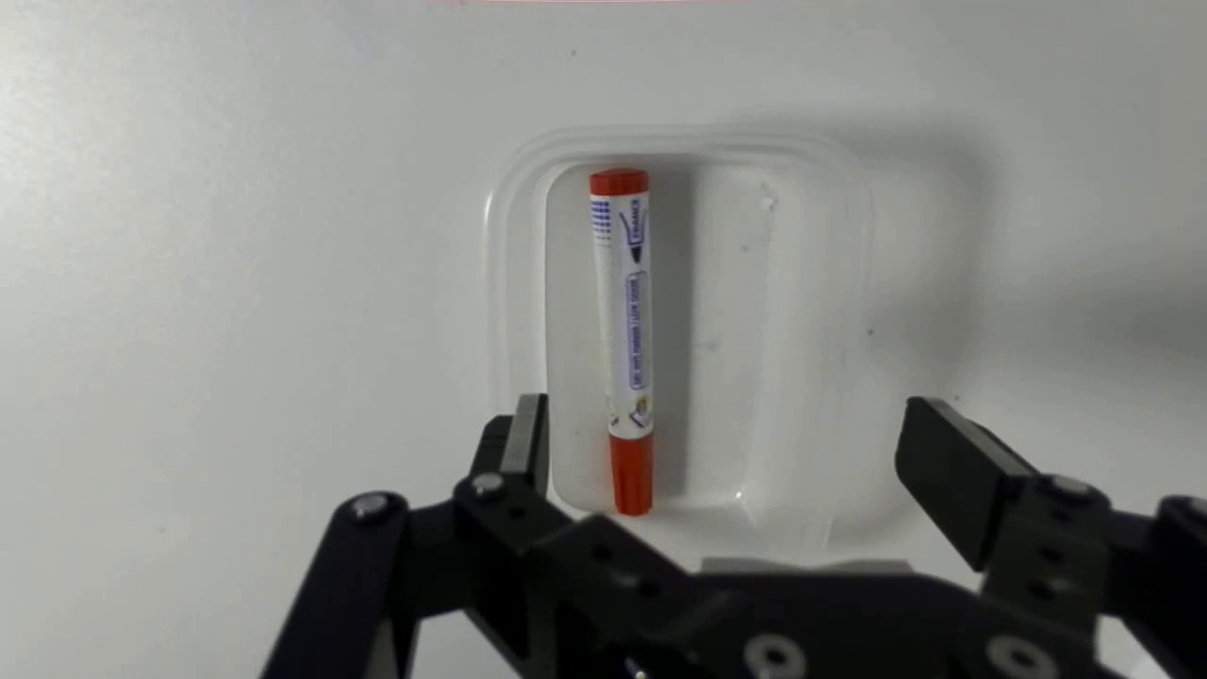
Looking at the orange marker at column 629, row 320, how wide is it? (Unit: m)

0.018

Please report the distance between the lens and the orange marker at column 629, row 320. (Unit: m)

0.244

